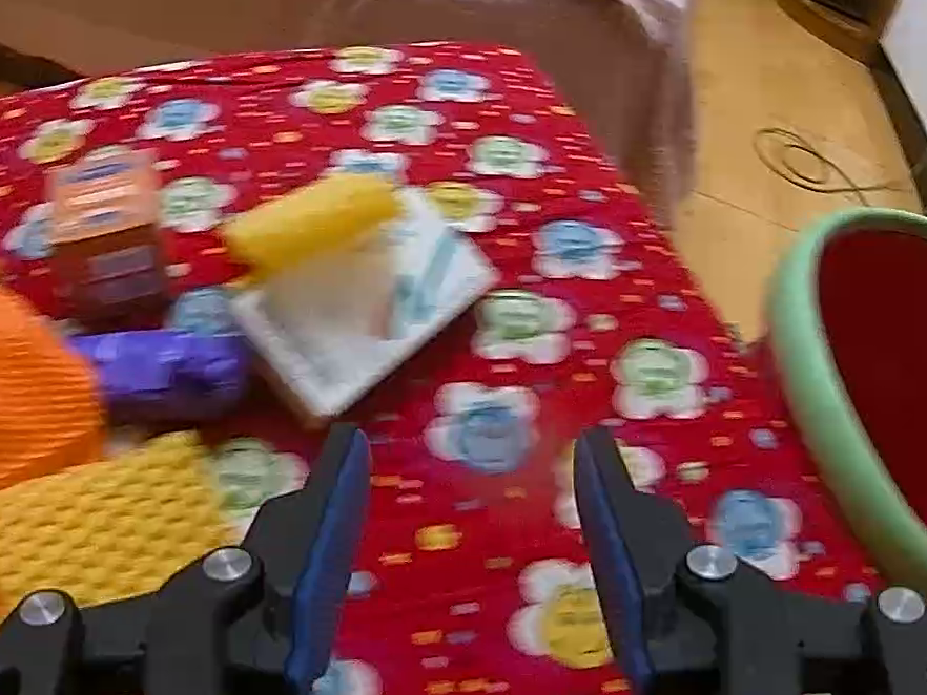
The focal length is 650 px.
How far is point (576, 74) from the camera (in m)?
0.826
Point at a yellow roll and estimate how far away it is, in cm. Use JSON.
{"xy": [321, 224], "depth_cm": 20.4}
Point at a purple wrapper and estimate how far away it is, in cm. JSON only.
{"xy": [163, 371], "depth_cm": 19.1}
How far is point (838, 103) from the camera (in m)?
1.790
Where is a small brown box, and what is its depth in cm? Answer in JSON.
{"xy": [110, 234], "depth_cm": 20.5}
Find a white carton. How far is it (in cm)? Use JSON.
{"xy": [363, 308], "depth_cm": 22.0}
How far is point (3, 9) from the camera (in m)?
1.012
